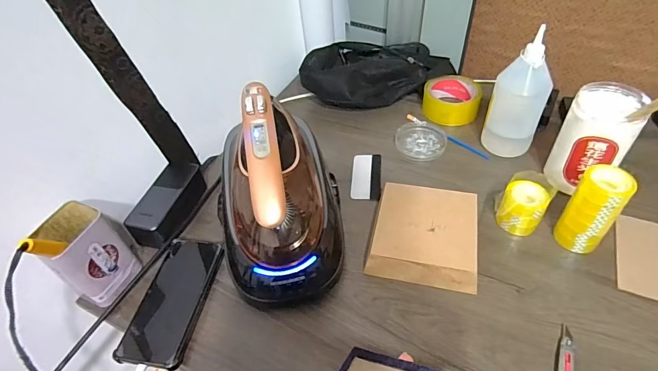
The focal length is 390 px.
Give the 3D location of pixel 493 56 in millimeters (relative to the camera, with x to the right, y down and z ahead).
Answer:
(336, -264, 793)

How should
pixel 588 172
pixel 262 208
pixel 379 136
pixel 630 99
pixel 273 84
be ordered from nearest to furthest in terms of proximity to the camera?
1. pixel 262 208
2. pixel 588 172
3. pixel 630 99
4. pixel 379 136
5. pixel 273 84

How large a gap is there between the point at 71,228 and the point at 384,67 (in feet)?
1.806

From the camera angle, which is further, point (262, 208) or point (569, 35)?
point (569, 35)

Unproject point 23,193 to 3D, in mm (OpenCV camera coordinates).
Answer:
(-358, 10, 455)

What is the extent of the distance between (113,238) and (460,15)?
2.278 feet

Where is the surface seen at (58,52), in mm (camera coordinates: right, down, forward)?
(-300, -148, 430)

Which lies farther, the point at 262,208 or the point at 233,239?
the point at 233,239

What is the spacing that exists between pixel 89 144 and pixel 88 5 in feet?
0.556

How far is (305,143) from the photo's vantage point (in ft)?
1.763

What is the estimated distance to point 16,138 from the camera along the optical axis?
0.431m

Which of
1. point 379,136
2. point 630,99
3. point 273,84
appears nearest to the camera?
point 630,99

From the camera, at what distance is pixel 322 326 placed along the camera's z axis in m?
0.456

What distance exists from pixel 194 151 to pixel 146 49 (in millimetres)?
183

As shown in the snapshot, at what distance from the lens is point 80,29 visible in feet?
1.440

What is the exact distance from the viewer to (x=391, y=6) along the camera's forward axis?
788 millimetres

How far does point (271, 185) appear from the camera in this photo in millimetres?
405

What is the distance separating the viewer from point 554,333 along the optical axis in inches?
16.84

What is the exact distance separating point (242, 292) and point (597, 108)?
0.506m

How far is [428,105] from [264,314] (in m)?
0.467

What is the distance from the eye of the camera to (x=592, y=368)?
39.9cm

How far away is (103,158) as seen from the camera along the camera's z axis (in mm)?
519

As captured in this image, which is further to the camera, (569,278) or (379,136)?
(379,136)
